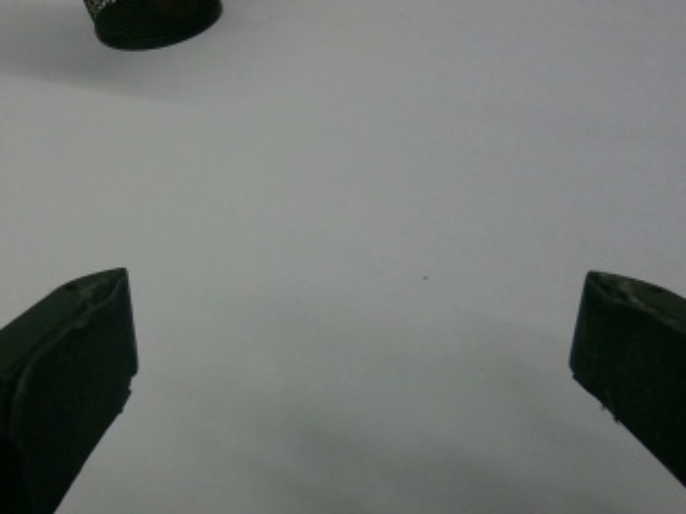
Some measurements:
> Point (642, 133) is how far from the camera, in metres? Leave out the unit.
0.200
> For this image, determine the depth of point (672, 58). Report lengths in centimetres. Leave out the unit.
23.6
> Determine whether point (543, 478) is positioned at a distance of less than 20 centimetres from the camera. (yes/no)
yes
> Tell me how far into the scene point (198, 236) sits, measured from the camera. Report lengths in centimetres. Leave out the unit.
17.3
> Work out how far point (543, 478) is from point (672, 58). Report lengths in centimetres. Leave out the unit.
22.0
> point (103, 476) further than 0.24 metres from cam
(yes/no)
no
